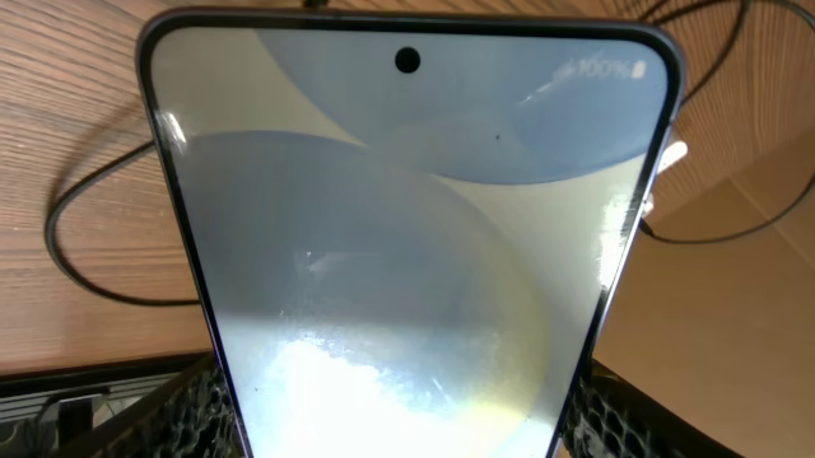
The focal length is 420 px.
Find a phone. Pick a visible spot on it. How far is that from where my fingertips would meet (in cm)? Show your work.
Where the fingertips would meet: at (404, 375), depth ≈ 9.5 cm
Phone: at (411, 154), depth ≈ 6.2 cm
Forward = object depth - fingertip depth = 6.2 - 9.5 = -3.3 cm
Right of the fingertips ≈ 0.1 cm
Down from the fingertips ≈ -4.5 cm
Total distance = sqrt(forward^2 + right^2 + down^2) = sqrt((-3.3)^2 + 0.1^2 + (-4.5)^2) = 5.6 cm
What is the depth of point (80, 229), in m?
0.24
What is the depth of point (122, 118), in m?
0.19
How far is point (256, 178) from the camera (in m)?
0.06
